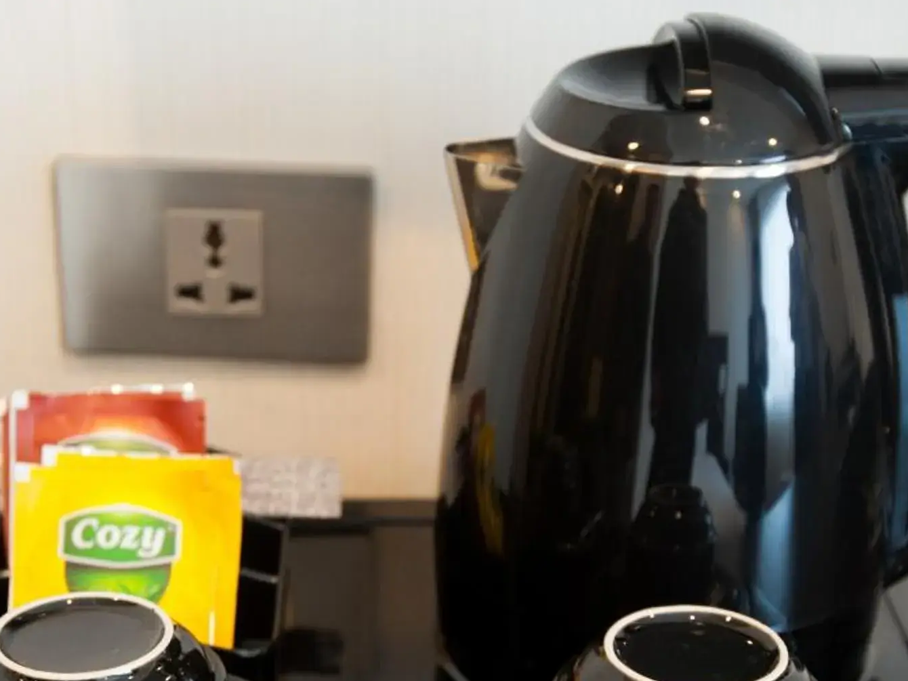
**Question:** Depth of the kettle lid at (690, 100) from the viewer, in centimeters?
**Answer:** 74.0

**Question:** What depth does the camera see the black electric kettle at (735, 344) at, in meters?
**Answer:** 0.751

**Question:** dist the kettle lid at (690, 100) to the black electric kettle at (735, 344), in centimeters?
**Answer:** 7.3

